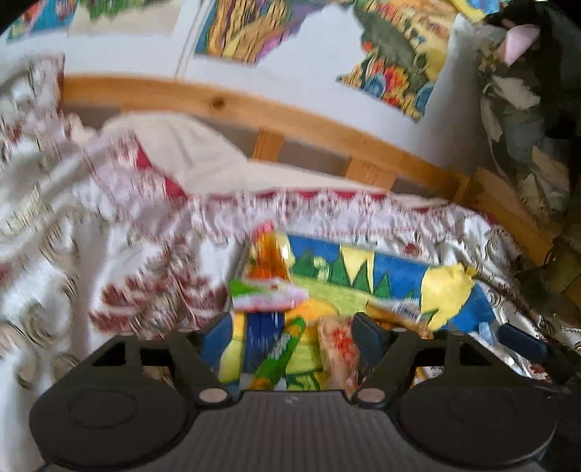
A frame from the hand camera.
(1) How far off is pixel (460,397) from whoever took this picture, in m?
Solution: 0.050 metres
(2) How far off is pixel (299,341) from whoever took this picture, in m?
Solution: 0.240 metres
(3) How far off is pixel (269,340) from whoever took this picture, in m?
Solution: 0.244 metres
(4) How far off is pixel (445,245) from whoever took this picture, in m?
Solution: 0.444 metres
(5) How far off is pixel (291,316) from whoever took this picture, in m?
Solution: 0.280 metres
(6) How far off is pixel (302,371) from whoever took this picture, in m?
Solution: 0.229 metres
